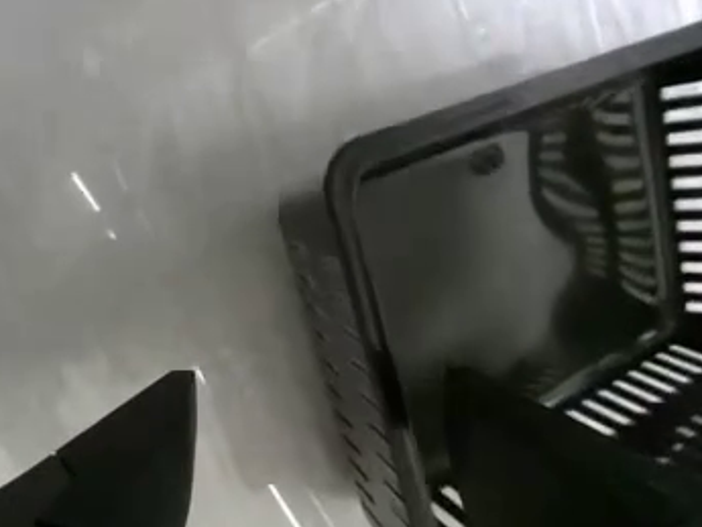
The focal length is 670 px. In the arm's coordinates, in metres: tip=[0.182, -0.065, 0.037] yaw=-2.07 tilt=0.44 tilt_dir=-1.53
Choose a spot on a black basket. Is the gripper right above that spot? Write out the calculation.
Black basket: at (597, 237)
Spot straight below the gripper: (238, 346)
Error right in the image: about 0.115 m
Error up in the image: about 0.024 m
Image right, in the arm's axes = (cos(yaw), sin(yaw)) = (cos(-2.07), sin(-2.07)) = (-0.479, -0.878)
Image up, in the arm's axes = (-sin(yaw), cos(yaw)) = (0.878, -0.479)
Move = error right * image right + error up * image up = 0.115 * (-0.479, -0.878) + 0.024 * (0.878, -0.479) = (-0.034, -0.112) m
Target = tip + move = (0.182, -0.065) + (-0.034, -0.112) = (0.148, -0.177) m
Distance to move = sqrt((-0.034)^2 + (-0.112)^2) = 0.117 m
Lined up (within 0.02 m)? 0.117 >= 0.02, so no
